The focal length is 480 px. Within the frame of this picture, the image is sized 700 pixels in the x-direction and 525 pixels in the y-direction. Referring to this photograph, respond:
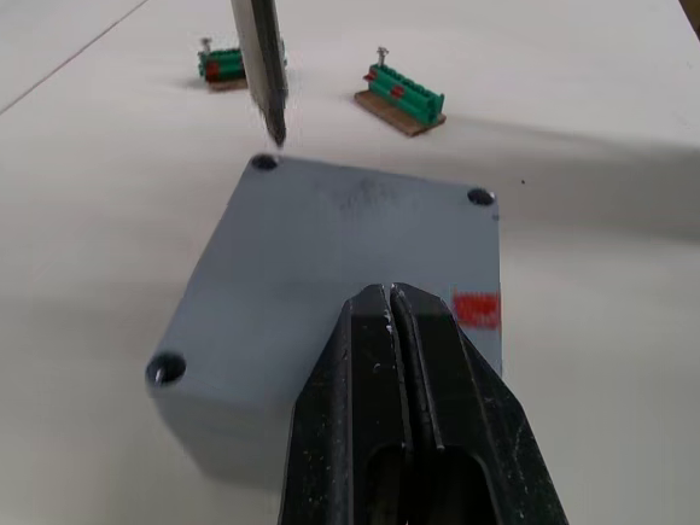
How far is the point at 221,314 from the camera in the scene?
0.10m

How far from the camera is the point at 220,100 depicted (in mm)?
248

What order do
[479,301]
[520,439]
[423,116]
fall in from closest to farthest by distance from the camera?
1. [520,439]
2. [479,301]
3. [423,116]

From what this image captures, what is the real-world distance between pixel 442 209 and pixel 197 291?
0.07 m

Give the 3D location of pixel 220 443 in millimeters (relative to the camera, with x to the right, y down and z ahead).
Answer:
(-28, 39, 101)

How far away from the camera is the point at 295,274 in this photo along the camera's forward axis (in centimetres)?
11.2

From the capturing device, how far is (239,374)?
3.72 inches

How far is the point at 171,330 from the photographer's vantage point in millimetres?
100

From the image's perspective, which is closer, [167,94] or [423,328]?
[423,328]

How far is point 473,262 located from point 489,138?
0.15 metres

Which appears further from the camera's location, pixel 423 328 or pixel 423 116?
pixel 423 116

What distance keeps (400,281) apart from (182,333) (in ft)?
0.16

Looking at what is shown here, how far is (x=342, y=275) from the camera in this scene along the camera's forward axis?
110mm

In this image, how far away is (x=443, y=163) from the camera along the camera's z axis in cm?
23.0

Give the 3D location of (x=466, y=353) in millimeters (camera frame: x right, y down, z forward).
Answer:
(17, 14, 71)

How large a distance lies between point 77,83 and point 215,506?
0.23 metres

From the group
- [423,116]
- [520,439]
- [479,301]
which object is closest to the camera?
[520,439]

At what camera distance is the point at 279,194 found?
12.8 centimetres

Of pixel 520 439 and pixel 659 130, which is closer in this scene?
pixel 520 439

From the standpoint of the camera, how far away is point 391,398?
0.206 feet

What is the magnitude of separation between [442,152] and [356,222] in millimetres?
128

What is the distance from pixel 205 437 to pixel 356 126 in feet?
0.60

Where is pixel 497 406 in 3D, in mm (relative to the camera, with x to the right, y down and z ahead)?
(20, 19, 63)
